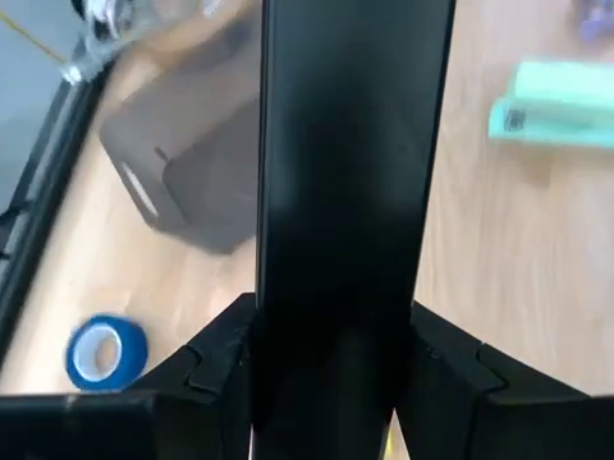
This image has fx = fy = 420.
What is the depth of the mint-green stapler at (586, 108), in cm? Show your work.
Physical size ≈ 5.6 cm
Opposite edges: (585, 145), (589, 64)
Size in the image = sqrt((589 - 585)^2 + (145 - 64)^2) = 81 px
Depth = focal length * physical size / size in the image = 420 * 5.6 / 81 = 29.0 cm
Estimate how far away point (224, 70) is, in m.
0.390
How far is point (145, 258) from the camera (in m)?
0.374
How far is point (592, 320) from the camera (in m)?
0.264
